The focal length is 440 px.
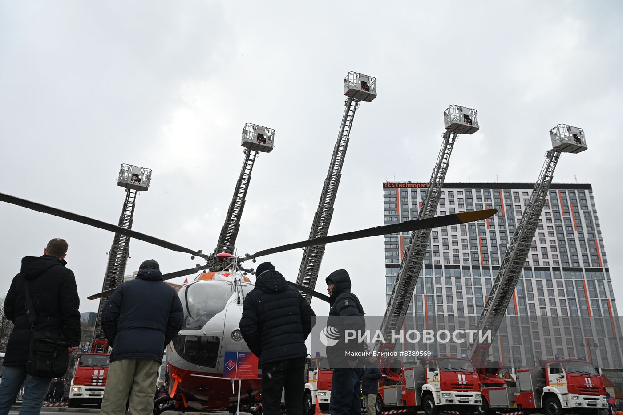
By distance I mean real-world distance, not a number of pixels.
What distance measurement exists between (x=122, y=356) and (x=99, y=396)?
10.9 m

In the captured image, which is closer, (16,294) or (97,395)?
(16,294)

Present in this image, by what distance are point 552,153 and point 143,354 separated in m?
26.3

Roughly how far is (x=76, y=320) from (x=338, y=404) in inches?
110

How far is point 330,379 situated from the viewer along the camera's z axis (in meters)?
14.2

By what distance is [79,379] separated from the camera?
41.4 ft

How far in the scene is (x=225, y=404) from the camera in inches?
237

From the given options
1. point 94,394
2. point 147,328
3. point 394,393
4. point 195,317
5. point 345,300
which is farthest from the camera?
point 394,393

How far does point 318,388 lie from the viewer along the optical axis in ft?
46.8

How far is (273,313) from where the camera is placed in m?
4.23

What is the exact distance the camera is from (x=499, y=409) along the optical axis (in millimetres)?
13352

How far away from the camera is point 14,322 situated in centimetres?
383

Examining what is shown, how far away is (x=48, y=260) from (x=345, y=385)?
10.6 feet

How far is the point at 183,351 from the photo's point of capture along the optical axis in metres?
5.90

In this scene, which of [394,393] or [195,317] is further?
[394,393]

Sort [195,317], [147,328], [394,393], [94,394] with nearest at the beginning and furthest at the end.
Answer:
[147,328]
[195,317]
[94,394]
[394,393]

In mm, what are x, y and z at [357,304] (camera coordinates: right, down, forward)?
(524, 1117, 5078)

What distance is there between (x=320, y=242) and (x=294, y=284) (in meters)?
1.08

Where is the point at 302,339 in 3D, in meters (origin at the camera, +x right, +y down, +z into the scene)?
(-0.09, 1.27, 4.25)

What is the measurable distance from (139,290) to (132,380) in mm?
759

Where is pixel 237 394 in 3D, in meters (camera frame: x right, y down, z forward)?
(-0.98, 2.48, 5.86)

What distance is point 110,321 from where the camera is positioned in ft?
13.0
